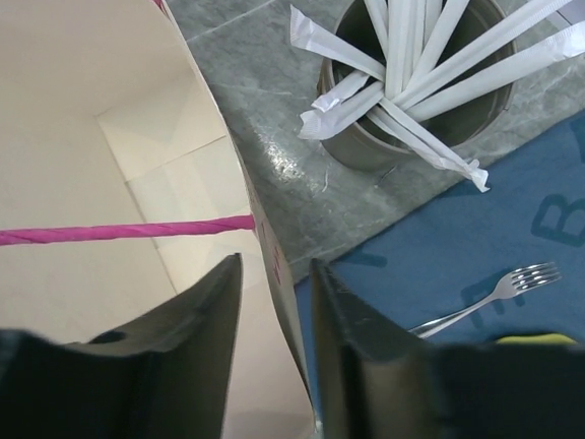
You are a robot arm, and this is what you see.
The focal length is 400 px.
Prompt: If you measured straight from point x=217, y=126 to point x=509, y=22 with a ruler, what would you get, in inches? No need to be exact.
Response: The distance is about 10 inches.

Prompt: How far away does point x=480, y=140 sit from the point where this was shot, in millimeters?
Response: About 378 millimeters from the camera.

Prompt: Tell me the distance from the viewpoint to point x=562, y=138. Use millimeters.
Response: It's roughly 369 millimeters from the lens.

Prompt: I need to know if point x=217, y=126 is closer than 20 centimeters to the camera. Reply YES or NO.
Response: NO

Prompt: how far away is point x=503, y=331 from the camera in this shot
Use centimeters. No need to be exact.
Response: Maybe 38 centimeters.

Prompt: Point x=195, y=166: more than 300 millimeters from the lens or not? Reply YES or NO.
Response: YES

